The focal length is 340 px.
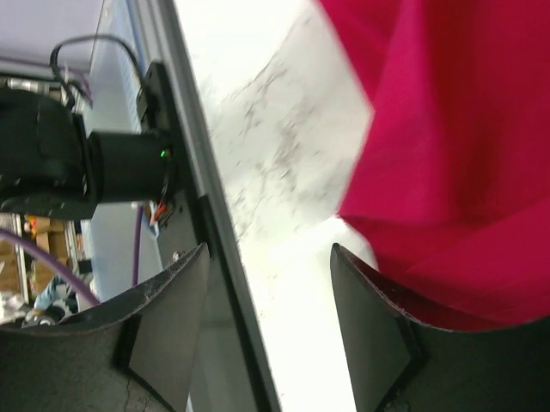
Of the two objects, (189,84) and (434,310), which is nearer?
(434,310)

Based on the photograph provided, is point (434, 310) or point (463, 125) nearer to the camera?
point (434, 310)

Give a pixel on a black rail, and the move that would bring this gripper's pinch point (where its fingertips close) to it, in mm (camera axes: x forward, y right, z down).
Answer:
(193,197), offset (132, -65, -28)

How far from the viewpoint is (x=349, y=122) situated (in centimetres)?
15.7

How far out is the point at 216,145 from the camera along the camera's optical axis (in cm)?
25.7

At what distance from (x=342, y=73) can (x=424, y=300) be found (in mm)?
113

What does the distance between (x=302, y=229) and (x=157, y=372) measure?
117mm

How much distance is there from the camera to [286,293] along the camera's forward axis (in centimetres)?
20.3

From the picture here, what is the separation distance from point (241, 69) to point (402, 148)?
0.142 metres

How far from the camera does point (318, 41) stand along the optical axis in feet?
0.551

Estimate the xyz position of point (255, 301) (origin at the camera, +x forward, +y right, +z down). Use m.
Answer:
(0.230, -0.012, 0.065)

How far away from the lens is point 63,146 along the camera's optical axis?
0.230m

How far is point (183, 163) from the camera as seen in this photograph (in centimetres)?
28.7

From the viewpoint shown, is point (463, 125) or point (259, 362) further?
point (259, 362)

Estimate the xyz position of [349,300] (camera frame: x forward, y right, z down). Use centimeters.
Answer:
(11.4, 2.6, 3.2)

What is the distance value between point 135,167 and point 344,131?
184 mm

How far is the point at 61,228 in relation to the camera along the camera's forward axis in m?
3.227

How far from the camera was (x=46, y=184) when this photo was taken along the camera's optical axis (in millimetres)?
221
